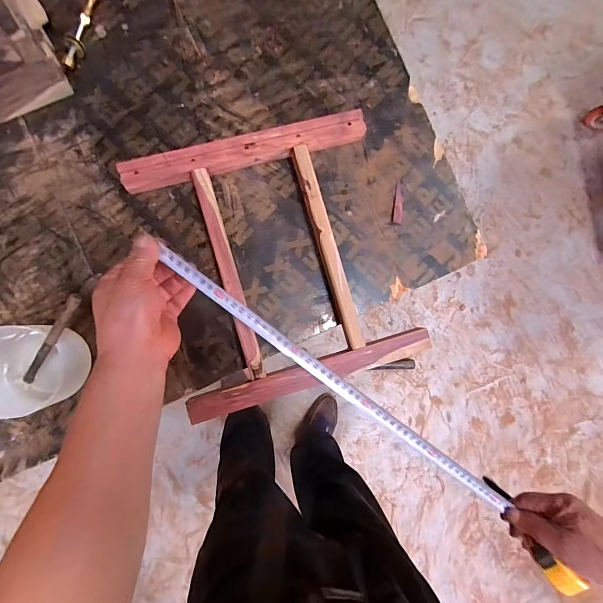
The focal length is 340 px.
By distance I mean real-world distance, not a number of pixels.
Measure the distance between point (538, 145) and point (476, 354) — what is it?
0.800 m

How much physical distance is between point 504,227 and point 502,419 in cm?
70.2

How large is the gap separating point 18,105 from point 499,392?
1472 millimetres

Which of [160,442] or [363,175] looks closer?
[363,175]

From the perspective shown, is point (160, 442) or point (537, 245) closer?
point (160, 442)

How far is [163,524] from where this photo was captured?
1.118 m

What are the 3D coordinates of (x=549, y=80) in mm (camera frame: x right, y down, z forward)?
(919, -818, 1279)

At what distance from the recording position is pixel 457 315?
1.247 meters

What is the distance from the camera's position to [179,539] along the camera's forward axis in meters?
1.121

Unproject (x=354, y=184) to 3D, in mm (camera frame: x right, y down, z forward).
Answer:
(75, -167, 494)

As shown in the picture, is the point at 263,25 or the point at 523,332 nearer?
the point at 263,25

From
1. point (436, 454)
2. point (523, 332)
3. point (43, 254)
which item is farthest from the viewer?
point (523, 332)

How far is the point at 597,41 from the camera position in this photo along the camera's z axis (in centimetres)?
124.2

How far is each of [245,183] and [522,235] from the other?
1182 mm

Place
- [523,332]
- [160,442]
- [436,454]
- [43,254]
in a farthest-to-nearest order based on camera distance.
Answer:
1. [523,332]
2. [160,442]
3. [43,254]
4. [436,454]

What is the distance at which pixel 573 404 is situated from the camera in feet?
4.193

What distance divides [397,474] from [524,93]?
1.465 metres

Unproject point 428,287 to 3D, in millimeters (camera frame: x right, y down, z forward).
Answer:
(453, -52, 1234)

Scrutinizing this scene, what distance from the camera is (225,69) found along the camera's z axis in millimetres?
477

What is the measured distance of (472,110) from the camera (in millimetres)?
1263

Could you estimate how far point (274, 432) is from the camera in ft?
3.827

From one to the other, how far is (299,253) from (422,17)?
1.260 meters

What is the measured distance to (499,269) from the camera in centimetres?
125.7
